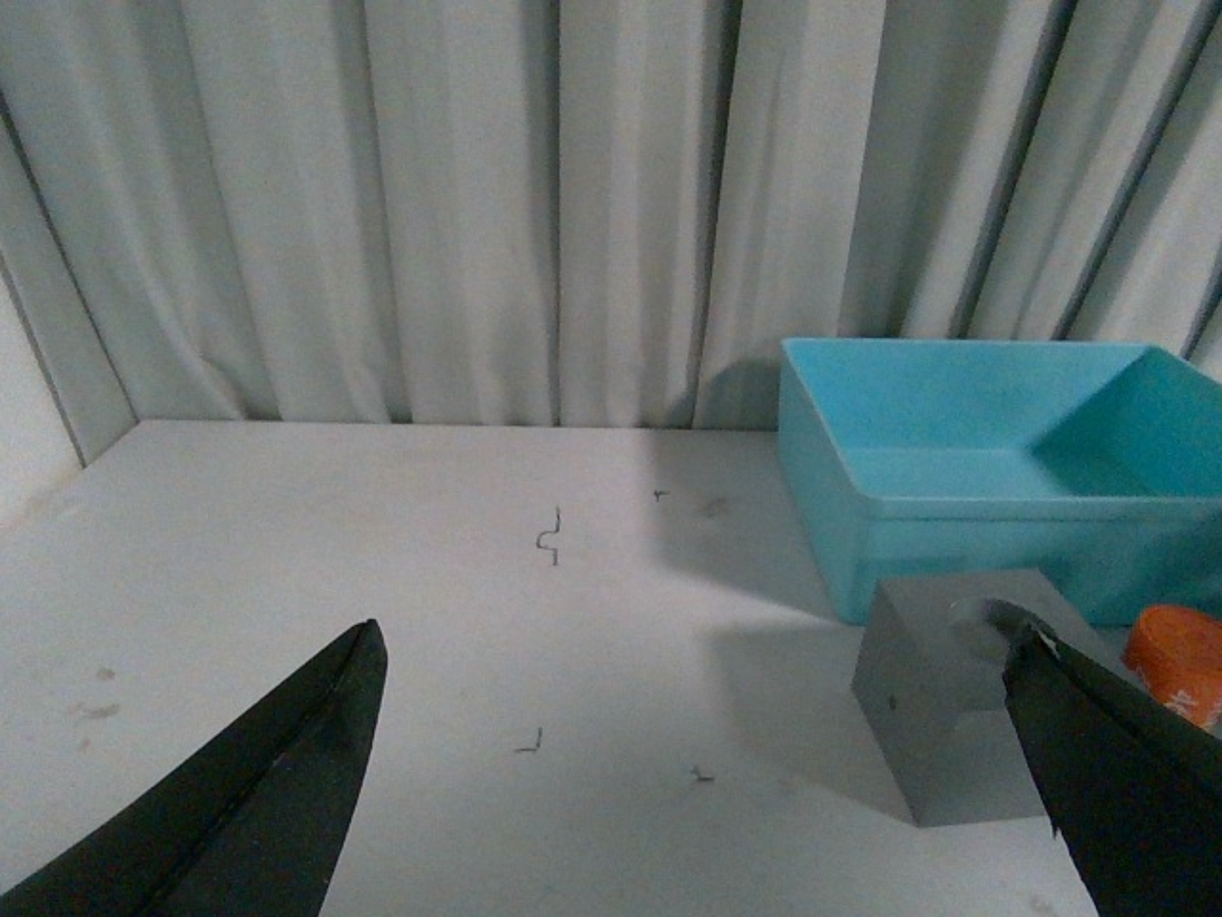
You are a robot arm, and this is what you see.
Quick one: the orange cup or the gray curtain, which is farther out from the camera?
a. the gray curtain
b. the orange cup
a. the gray curtain
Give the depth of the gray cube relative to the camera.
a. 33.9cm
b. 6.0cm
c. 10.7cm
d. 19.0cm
a. 33.9cm
